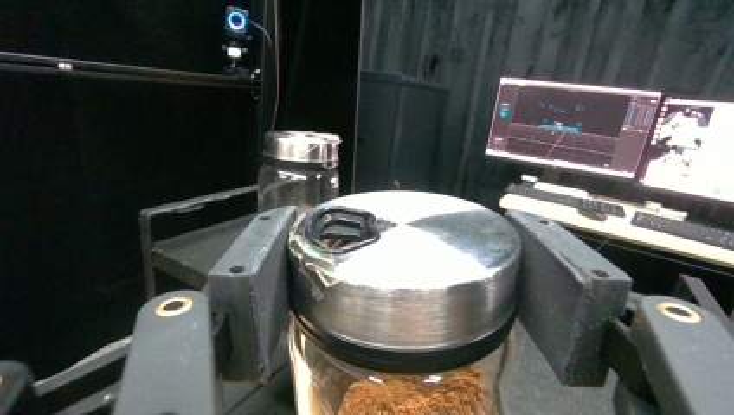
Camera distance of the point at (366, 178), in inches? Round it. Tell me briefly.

The range from the camera to the point at (366, 178) is 68 in.

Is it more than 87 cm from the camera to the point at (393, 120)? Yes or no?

Yes

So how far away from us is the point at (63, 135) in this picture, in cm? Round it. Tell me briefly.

Measured from the camera, the point at (63, 135) is 98 cm away.

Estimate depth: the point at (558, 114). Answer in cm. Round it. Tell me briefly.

From the viewpoint of this photo, the point at (558, 114) is 174 cm away.

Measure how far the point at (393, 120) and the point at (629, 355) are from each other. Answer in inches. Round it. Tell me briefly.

The point at (393, 120) and the point at (629, 355) are 63 in apart.

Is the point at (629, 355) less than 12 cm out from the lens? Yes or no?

Yes

